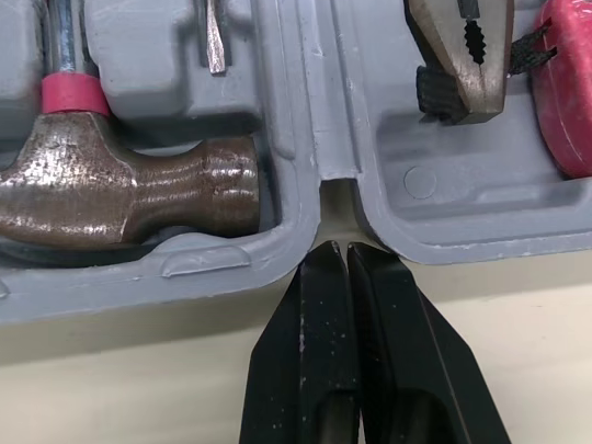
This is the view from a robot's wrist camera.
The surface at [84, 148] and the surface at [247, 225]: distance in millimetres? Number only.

34

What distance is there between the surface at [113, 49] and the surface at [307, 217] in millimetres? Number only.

51

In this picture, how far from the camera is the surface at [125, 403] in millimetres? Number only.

96

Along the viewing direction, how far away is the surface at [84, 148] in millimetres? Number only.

82

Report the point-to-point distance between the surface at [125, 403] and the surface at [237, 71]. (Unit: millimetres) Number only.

77

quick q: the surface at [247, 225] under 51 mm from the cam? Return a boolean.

False

